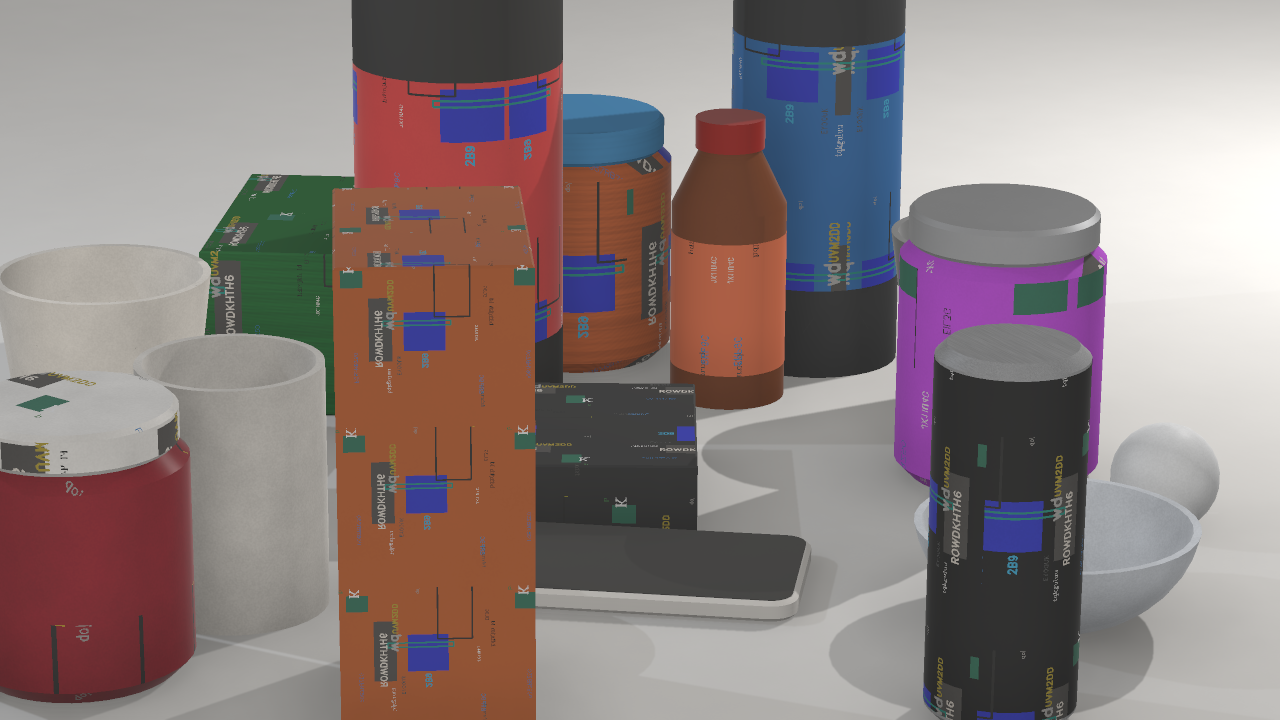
Query: what depth is the phone near (670, 571) at
(Unit: meters) Answer in JSON.
Result: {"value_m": 1.38}
Query: In this picture, how far from the camera is the ball near (1169, 465) in meters? Answer in JSON.
Result: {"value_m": 1.43}
Query: nearer the camera? the bottle near (729, 267) or the mug near (252, 476)
Answer in JSON.
Result: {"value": "mug"}
Query: I need the actual distance from the mug near (252, 476) to the bottle near (729, 267), not the on-screen one. (Unit: meters) Answer in JSON.
Result: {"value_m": 0.32}
Query: does the spot at pixel (1065, 238) exceed 3 m in distance from the camera
Answer in JSON.
Result: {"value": false}
Query: How far is the spot at pixel (649, 188) from me, looking through this camera in meters? Answer in JSON.
Result: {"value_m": 1.62}
Query: What depth would a depth sensor at the camera report for the spot at pixel (540, 545) in meters? Answer in JSON.
Result: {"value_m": 1.41}
Query: what depth is the spot at pixel (772, 190) at
(Unit: meters) Answer in JSON.
Result: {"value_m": 1.58}
